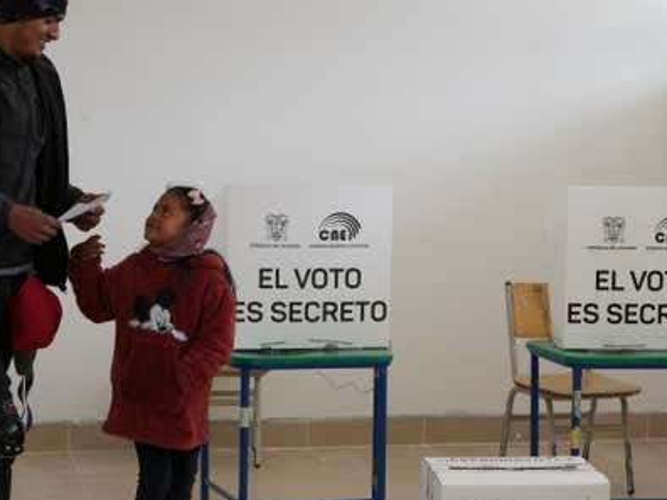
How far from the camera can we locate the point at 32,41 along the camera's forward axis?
3856mm

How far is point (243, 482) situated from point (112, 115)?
1.90 m

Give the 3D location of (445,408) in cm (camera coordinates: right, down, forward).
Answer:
(46, 66, 633)

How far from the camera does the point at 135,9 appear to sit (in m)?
5.91

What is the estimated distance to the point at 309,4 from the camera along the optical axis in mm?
6067

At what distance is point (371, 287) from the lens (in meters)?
4.69

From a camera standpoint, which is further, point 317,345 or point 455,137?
point 455,137

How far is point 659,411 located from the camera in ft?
21.4

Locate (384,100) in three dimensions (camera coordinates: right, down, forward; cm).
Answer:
(21, -61, 617)

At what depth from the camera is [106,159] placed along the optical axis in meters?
5.94

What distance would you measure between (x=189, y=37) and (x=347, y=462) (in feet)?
5.84

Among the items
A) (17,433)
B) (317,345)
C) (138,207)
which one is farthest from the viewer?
(138,207)

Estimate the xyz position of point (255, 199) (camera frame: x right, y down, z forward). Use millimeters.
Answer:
(-237, -153, 4584)

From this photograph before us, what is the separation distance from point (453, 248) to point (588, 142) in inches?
28.4

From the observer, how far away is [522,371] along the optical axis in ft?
21.0

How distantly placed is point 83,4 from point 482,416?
7.69ft

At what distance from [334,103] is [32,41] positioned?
240 cm

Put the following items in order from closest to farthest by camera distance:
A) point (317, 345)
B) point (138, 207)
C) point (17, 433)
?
point (17, 433), point (317, 345), point (138, 207)

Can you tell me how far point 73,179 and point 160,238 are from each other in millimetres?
1980

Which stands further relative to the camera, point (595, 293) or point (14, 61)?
point (595, 293)

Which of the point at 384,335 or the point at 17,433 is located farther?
the point at 384,335

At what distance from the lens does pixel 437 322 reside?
630cm

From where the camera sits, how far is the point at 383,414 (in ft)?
15.5
